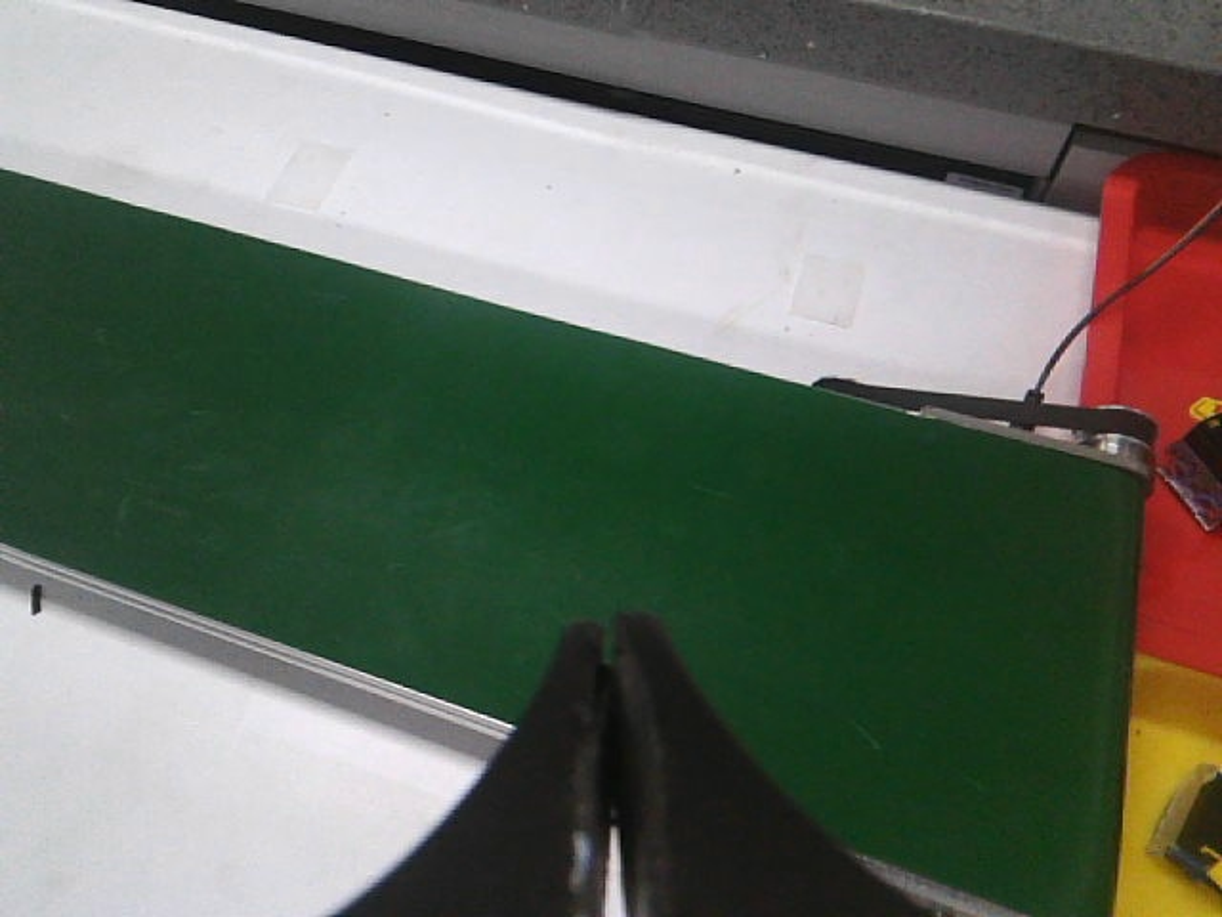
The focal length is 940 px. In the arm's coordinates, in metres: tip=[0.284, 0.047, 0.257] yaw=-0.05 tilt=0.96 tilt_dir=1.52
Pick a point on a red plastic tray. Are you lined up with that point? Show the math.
Red plastic tray: pixel (1156, 348)
Spot straight below the gripper: (637, 906)
Error right in the image ≈ 0.238 m
Error up in the image ≈ 0.227 m
Image right, in the arm's axes = (cos(yaw), sin(yaw)) = (cos(-0.05), sin(-0.05)) = (0.999, -0.050)
Image up, in the arm's axes = (-sin(yaw), cos(yaw)) = (0.050, 0.999)
Move = error right * image right + error up * image up = 0.238 * (0.999, -0.050) + 0.227 * (0.050, 0.999) = (0.249, 0.215) m
Target = tip + move = (0.284, 0.047) + (0.249, 0.215) = (0.533, 0.262) m
Length of the move = sqrt(0.249^2 + 0.215^2) = 0.329 m
Lined up (within 0.02 m)? 0.329 >= 0.02, so no
